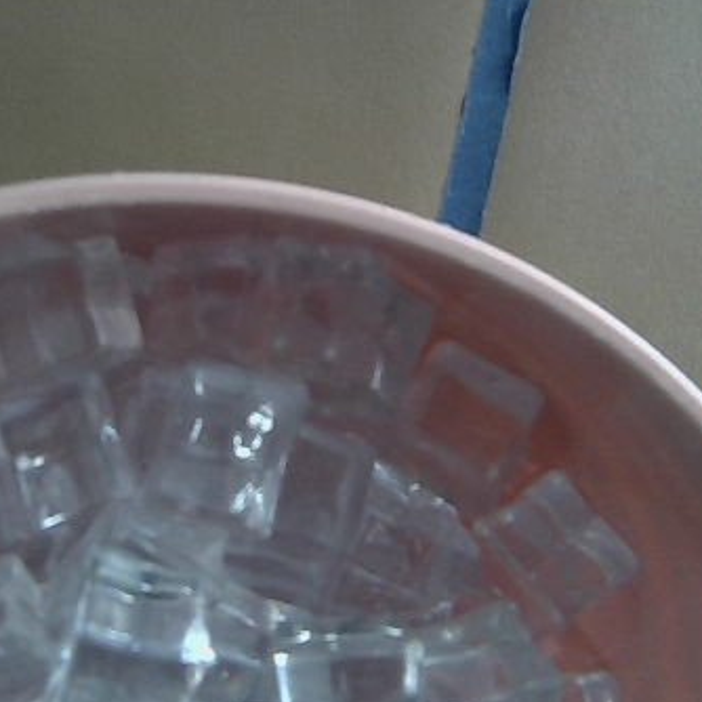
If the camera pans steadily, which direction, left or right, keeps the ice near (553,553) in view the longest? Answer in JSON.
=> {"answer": "right"}
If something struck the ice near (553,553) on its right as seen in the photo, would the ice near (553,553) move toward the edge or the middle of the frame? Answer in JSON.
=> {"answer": "the middle"}
